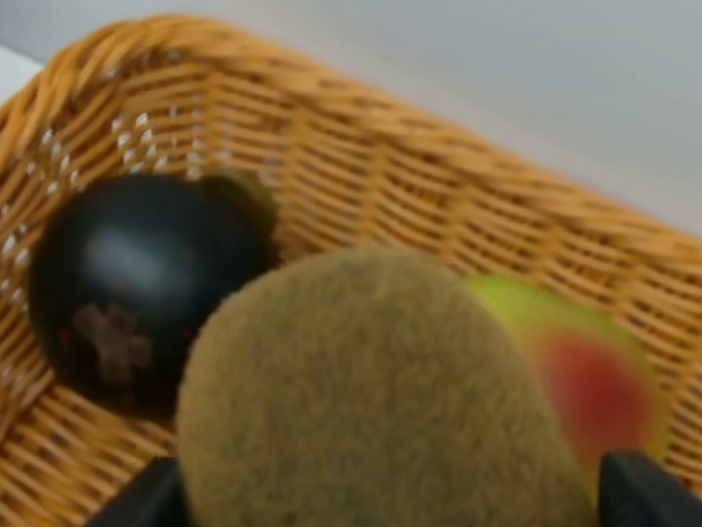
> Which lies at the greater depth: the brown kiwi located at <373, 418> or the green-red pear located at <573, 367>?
the green-red pear
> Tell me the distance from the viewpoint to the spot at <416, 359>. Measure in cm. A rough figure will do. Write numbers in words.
eleven centimetres
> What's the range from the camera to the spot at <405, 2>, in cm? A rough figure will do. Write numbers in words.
twenty-three centimetres
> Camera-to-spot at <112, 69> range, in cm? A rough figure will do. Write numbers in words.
twenty-two centimetres
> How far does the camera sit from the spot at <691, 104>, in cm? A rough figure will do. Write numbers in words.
twenty-two centimetres
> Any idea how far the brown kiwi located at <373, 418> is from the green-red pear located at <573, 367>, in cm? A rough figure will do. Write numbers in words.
nine centimetres
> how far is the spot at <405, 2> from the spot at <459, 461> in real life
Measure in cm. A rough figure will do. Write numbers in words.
seventeen centimetres
